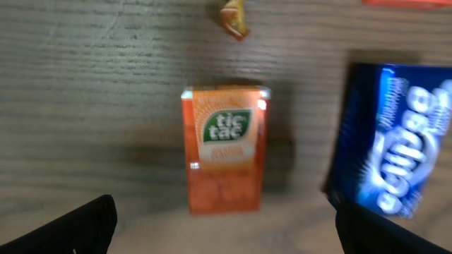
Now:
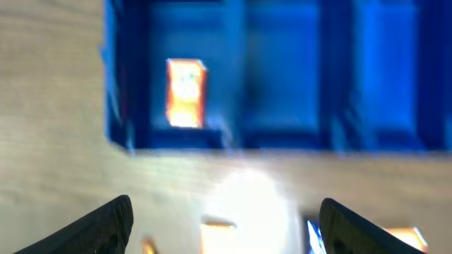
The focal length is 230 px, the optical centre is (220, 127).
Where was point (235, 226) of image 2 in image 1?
out of view
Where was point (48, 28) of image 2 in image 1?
out of view
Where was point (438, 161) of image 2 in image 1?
out of view
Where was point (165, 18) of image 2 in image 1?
out of view
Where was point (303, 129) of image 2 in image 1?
out of view
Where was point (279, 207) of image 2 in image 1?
out of view
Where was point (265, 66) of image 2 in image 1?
out of view
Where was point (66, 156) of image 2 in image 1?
out of view
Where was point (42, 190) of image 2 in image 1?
out of view
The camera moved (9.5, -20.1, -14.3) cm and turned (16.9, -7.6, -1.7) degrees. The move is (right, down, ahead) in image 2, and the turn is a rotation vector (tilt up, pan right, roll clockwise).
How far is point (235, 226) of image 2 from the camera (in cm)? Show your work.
In image 1: out of view, so can't triangulate
Depth ≈ 24.9 cm
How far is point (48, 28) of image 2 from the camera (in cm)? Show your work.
In image 1: out of view, so can't triangulate
Depth ≈ 24.9 cm
